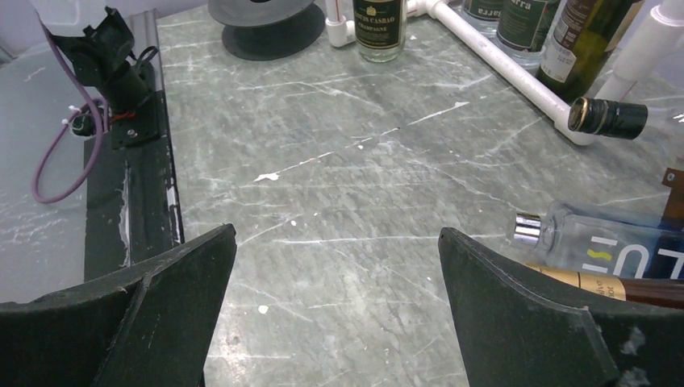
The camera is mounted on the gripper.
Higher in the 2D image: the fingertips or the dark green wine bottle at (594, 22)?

The dark green wine bottle at (594, 22)

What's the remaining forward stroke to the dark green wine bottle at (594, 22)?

32.5 cm

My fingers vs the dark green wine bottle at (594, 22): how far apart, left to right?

Right: 28.8 cm

